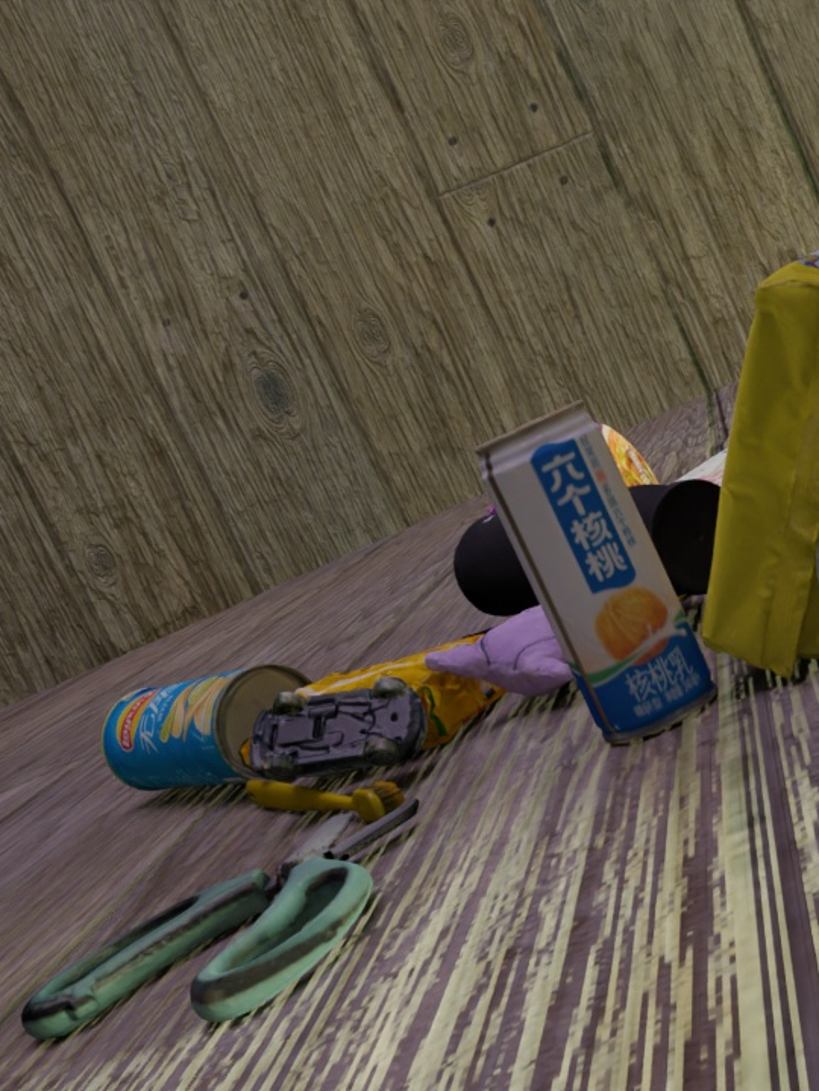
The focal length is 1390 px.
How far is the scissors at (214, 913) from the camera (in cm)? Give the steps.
Edge pixels: (21, 1021), (420, 806)
Actual span parallel to the image plane ≈ 17.5 cm
Apparent span = √((420 − 21)² + (1021 − 806)²) = 453 px
Depth = focal length × actual span / apparent span = 1390 × 17.5 / 453 = 53.7 cm
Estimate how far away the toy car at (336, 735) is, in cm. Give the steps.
Edge pixels: (246, 744), (427, 719)
Actual span parallel to the image plane ≈ 8.9 cm
Apparent span = √((427 − 246)² + (744 − 719)²) = 183 px
Depth = focal length × actual span / apparent span = 1390 × 8.9 / 183 = 67.6 cm
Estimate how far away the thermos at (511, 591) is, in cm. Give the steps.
Edge pixels: (453, 563), (715, 536)
Actual span parallel to the image plane ≈ 15.3 cm
Apparent span = √((715 − 453)² + (563 − 536)²) = 263 px
Depth = focal length × actual span / apparent span = 1390 × 15.3 / 263 = 80.9 cm
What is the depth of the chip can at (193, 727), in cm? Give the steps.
Edge pixels: (105, 722), (308, 683)
Actual span parallel to the image plane ≈ 13.0 cm
Apparent span = √((308 − 105)² + (722 − 683)²) = 207 px
Depth = focal length × actual span / apparent span = 1390 × 13.0 / 207 = 87.3 cm
